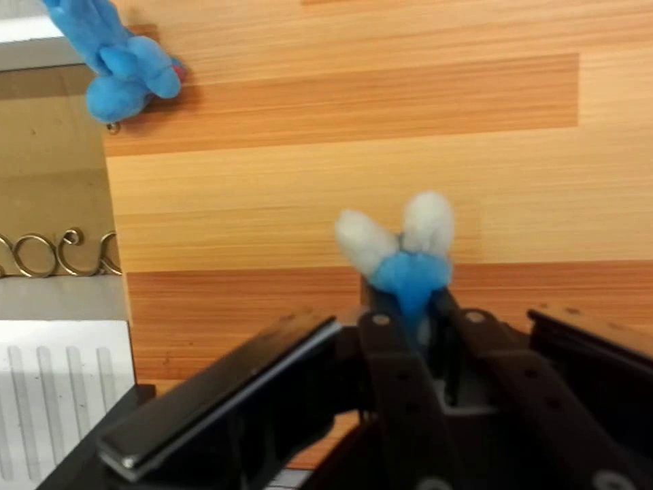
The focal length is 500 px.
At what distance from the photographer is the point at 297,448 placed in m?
0.12

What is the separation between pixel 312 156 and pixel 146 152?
85mm

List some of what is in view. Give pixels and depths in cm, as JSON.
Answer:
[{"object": "white toy", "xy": [411, 274], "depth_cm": 15.0}]

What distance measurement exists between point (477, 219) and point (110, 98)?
0.569ft

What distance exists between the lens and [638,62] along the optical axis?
0.21 meters

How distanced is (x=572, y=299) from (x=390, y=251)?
4.89 inches

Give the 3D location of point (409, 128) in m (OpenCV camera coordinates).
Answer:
(0.038, -0.054, 0.231)

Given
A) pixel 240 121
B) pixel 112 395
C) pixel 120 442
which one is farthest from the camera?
pixel 112 395

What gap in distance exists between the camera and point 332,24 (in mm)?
228

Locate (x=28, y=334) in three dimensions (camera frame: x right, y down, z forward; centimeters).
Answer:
(-16.9, 5.1, 28.2)

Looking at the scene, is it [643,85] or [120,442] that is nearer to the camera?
[120,442]

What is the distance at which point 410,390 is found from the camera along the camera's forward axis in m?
0.09

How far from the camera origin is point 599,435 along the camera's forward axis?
7.9cm

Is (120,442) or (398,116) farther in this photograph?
(398,116)

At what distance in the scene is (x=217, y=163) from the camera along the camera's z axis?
0.25 metres

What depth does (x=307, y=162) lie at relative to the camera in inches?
9.50

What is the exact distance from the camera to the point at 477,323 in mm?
126

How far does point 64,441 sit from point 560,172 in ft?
1.01
